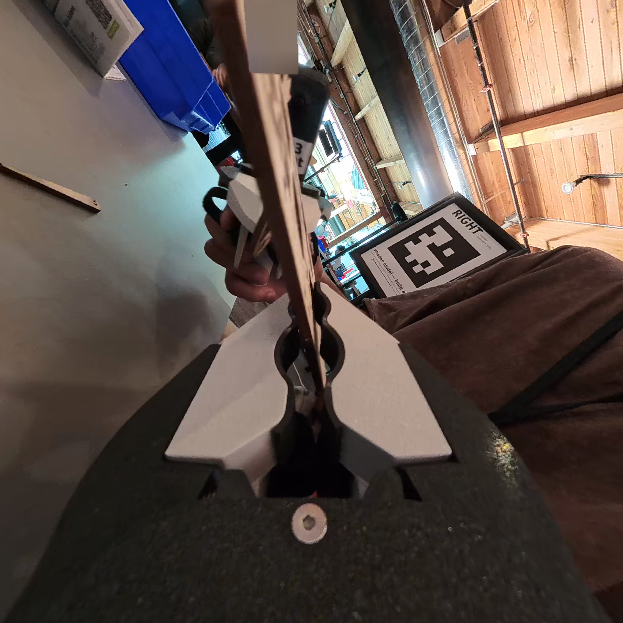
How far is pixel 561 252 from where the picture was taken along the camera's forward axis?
37.5 centimetres

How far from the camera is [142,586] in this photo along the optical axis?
0.042m

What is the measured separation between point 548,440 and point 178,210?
0.416 meters

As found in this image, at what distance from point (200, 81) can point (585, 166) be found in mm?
3988

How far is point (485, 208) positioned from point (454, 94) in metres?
1.435

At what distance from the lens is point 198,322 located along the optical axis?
0.229 metres

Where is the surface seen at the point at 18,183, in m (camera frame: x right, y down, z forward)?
(-0.140, -0.061, 0.144)

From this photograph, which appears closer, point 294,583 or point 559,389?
point 294,583

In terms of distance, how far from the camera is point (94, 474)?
0.060 meters

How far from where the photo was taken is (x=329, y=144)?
2740 millimetres

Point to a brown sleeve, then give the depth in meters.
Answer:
[532, 348], 0.306 meters

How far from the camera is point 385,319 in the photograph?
0.460m

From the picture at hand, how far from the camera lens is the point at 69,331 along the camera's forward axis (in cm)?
12.5

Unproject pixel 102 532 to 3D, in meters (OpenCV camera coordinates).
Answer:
(-0.037, 0.039, 0.051)

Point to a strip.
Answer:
[46, 188]

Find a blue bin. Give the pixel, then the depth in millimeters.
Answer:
(164, 55), 424 millimeters

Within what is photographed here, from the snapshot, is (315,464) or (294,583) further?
(315,464)

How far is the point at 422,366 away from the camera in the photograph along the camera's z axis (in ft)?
0.288

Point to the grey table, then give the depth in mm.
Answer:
(38,272), 127 mm

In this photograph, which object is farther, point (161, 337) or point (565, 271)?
point (565, 271)

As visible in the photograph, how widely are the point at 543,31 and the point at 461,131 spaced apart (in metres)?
0.950

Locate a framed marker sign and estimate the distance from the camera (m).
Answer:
(433,249), 0.695 m

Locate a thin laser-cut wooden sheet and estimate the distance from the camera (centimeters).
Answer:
[266,127], 5.3 centimeters
